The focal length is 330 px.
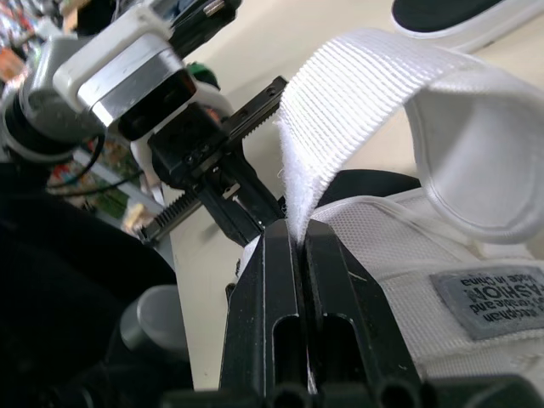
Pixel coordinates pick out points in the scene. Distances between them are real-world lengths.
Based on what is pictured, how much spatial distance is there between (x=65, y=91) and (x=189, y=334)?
13.9cm

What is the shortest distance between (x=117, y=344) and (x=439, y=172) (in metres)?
0.388

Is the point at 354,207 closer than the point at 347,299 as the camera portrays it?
No

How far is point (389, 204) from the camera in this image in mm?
132

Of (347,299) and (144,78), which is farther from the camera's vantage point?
(144,78)

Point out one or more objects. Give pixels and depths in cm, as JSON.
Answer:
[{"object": "free strap", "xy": [374, 85], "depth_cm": 6.4}]

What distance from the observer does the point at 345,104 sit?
0.066 metres

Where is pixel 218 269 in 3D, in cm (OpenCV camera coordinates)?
(-3.3, 3.7, 20.5)

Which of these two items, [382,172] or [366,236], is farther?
[382,172]

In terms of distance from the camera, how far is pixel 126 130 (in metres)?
0.139

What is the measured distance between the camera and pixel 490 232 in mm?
94

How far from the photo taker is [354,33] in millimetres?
76

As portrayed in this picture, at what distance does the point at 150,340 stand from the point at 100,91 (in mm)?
311

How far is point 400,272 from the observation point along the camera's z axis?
10.8 cm

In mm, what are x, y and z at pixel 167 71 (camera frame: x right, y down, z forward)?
(-39, -52, 126)

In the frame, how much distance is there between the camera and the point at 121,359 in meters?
0.356

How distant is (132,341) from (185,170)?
28.8 centimetres

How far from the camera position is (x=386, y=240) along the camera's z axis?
119 mm
